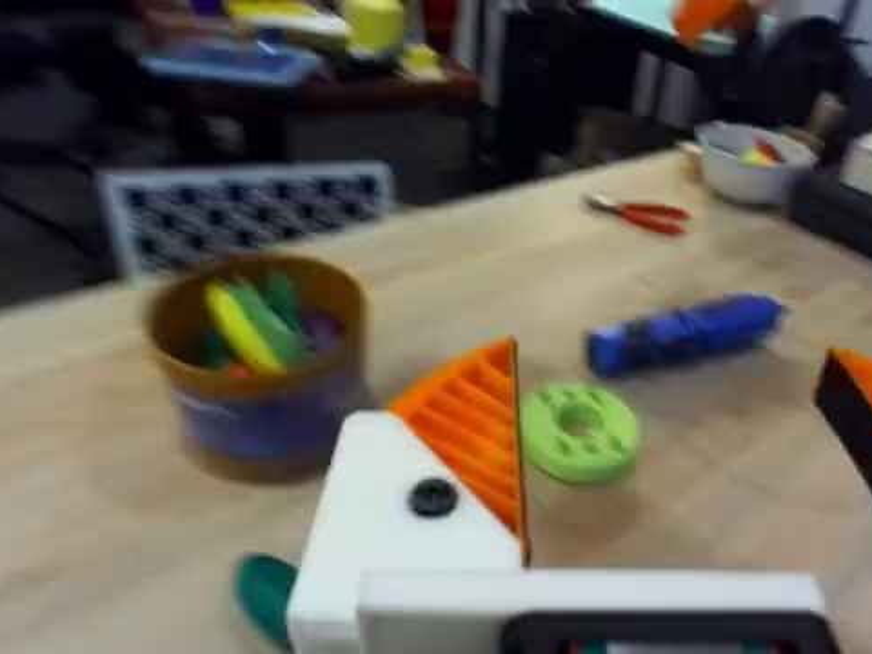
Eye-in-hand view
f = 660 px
* **width of the white bowl located at <751, 182> in scene:** 12.5 cm
* **the white bowl located at <751, 182> or the light green round plastic disc located at <578, 424> in front:** The light green round plastic disc
